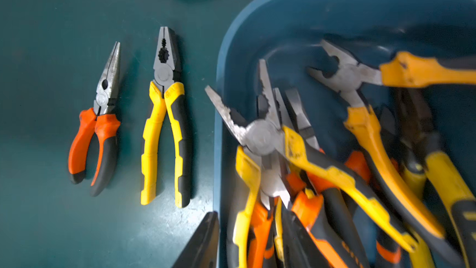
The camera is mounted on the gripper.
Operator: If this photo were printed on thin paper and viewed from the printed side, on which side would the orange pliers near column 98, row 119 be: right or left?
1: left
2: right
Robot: 1
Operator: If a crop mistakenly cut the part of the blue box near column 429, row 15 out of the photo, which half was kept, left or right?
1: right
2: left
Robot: 2
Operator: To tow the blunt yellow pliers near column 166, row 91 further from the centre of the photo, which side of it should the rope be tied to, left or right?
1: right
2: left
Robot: 2
